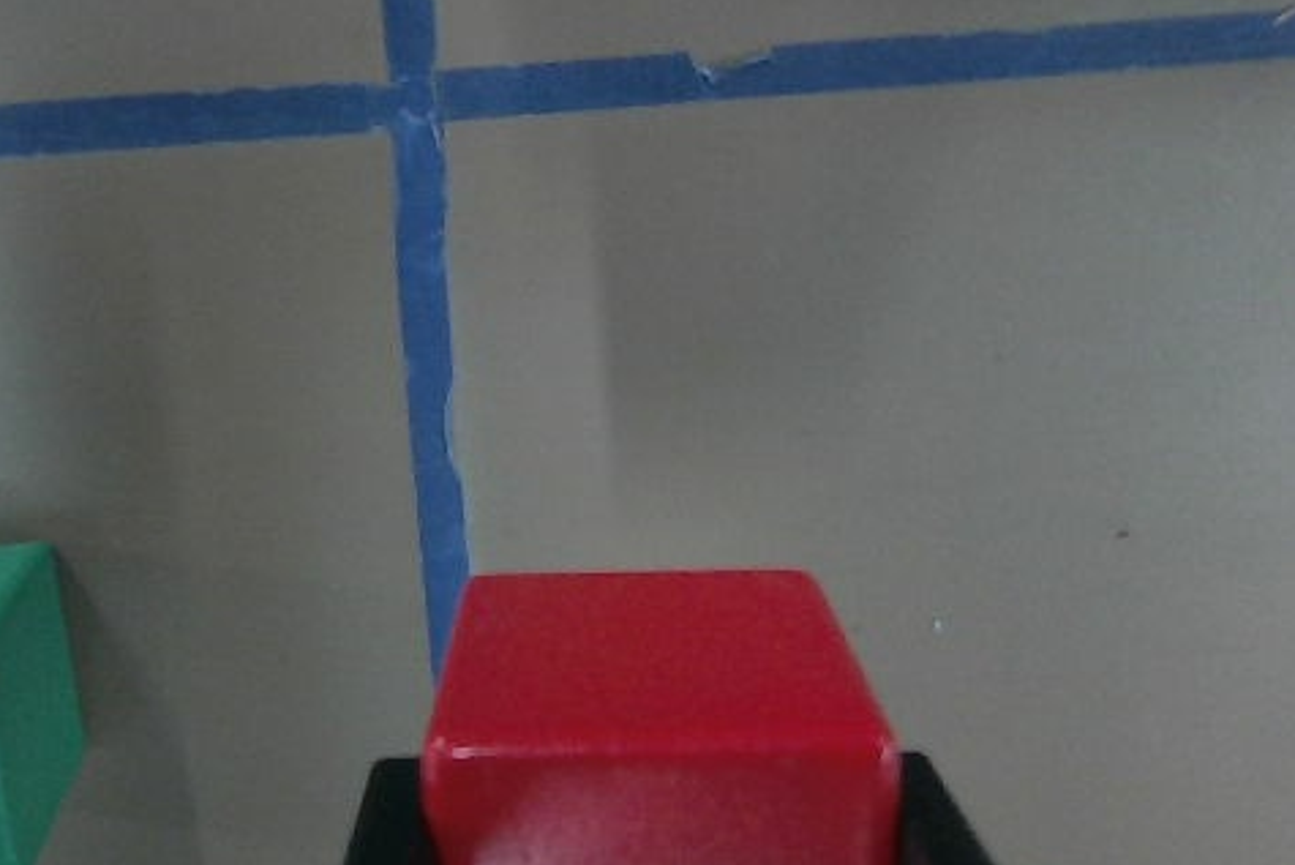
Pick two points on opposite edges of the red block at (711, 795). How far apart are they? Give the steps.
Actual size ≈ 5.1 cm
Edge pixels: (423, 795), (895, 795)
Size in pixels = 895 - 423 = 472 px
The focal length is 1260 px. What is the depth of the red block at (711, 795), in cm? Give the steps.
Depth = focal length · actual size / size in pixels = 1260 · 5.1 / 472 = 13.6 cm
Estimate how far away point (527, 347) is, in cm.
25.9
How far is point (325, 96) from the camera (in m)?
0.241
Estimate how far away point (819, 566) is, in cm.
28.0
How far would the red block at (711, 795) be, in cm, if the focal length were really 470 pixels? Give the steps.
Depth = focal length · actual size / size in pixels = 470 · 5.1 / 472 = 5.1 cm
